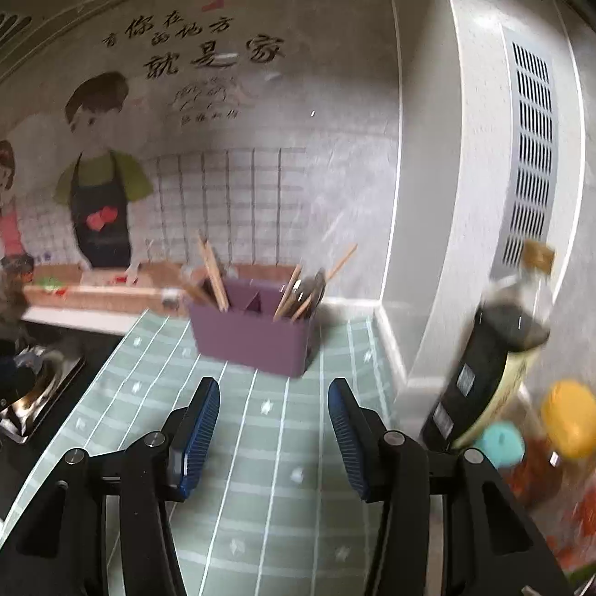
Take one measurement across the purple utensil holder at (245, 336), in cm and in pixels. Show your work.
Actual size: about 17.8 cm
Edges: (187, 308), (309, 336)
Size in the image = sqrt((309 - 187)^2 + (336 - 308)^2) = 125 px
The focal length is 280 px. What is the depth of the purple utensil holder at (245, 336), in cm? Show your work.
Depth = focal length * actual size / size in the image = 280 * 17.8 / 125 = 39.9 cm
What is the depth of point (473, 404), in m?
0.215
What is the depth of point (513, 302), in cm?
22.2
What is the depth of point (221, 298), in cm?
44.0
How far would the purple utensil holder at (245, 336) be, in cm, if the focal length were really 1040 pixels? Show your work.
Depth = focal length * actual size / size in the image = 1040 * 17.8 / 125 = 148.1 cm
